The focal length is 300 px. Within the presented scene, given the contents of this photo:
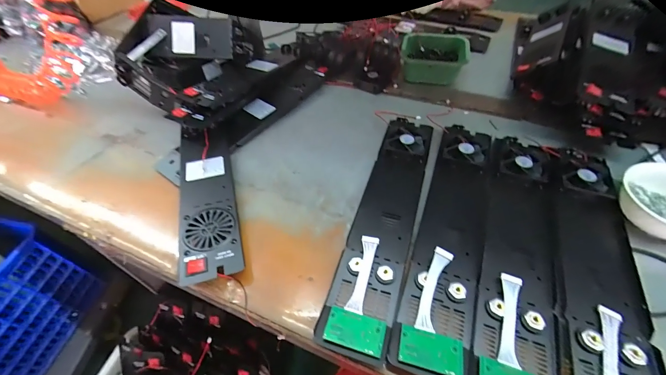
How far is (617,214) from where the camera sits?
1.594 feet

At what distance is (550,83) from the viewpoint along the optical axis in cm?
63.8

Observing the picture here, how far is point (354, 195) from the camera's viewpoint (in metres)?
0.561

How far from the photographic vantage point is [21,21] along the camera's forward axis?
1.111 meters

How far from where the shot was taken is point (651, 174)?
0.572 m

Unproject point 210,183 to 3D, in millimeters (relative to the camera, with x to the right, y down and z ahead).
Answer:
(-233, -7, 572)

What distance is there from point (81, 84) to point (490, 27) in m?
1.342

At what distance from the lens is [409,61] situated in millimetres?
792

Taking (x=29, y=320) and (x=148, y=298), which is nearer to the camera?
(x=29, y=320)

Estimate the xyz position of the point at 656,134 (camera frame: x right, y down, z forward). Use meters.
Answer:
(0.660, -0.108, 0.611)

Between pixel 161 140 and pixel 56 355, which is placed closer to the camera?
pixel 161 140

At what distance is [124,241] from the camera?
52.7 cm

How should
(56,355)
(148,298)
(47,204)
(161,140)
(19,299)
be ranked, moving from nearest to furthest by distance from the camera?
1. (47,204)
2. (161,140)
3. (19,299)
4. (56,355)
5. (148,298)

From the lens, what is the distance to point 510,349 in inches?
14.58

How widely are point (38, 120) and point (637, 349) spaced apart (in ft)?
4.259

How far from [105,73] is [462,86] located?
43.67 inches

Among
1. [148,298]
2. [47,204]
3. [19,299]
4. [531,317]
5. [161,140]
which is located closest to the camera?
[531,317]

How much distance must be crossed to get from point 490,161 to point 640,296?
0.283 m

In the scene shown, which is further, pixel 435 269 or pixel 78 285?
pixel 78 285

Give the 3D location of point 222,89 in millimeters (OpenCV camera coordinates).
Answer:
(-251, -223, 680)

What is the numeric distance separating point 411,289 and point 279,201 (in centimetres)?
28.1

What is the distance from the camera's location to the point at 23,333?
86.6 centimetres

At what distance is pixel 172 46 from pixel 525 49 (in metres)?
0.940
